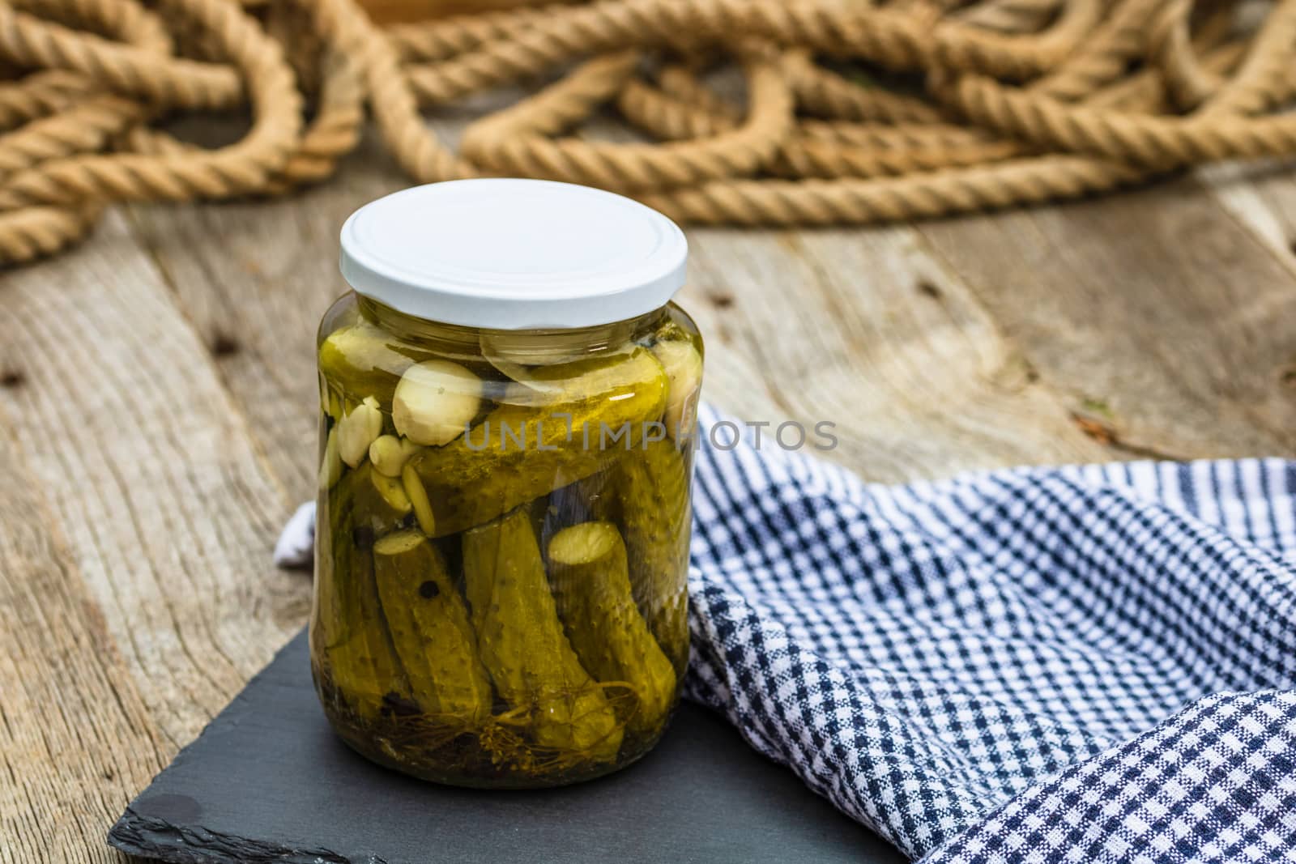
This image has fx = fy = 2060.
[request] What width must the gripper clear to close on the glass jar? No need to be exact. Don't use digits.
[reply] Nine centimetres.
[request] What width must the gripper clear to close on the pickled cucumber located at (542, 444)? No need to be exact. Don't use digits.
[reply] Two centimetres.
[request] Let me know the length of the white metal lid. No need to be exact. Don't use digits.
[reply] Eight centimetres.
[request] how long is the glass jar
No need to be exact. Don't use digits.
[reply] Fifteen centimetres.
